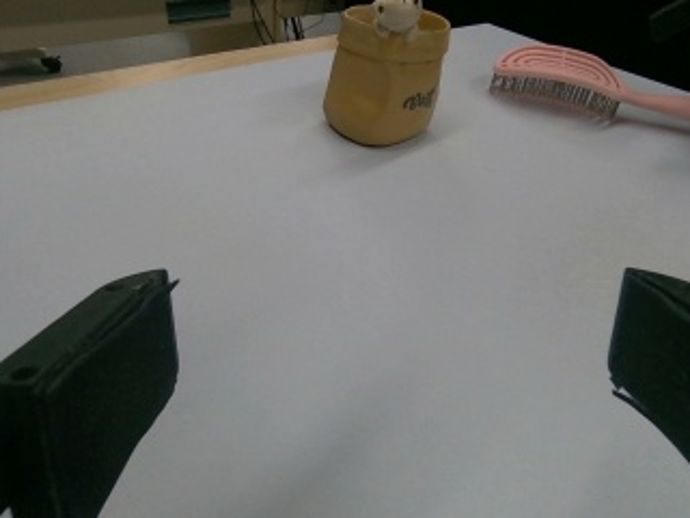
**Question:** Estimate the camera's range to the cup at (387, 78). In mm, please. Return JSON.
**Answer:** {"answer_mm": 303}

**Question:** What is the depth value of the surface at (397, 31)? In mm, please. Return JSON.
**Answer:** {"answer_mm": 281}

**Question:** depth from camera for the surface at (548, 314)
In mm, please. Return JSON.
**Answer:** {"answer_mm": 225}

**Question:** What's the z-distance of the surface at (522, 223) from the camera? In mm, please. Return JSON.
**Answer:** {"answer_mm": 282}

**Question:** For this image, determine the depth of the surface at (253, 441). In mm, please. Return JSON.
**Answer:** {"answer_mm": 161}

**Question:** How much distance lies between the cup at (387, 78) and the surface at (387, 471), point to point? In mm, please. Return JSON.
**Answer:** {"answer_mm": 238}

**Question:** What is the direct line distance between the surface at (253, 441) and the surface at (522, 223)? In mm, please. Return JSON.
**Answer:** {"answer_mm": 203}

**Question:** Where along the depth axis is the surface at (456, 210), counting from the camera? In mm, please. Return JSON.
**Answer:** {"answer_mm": 286}

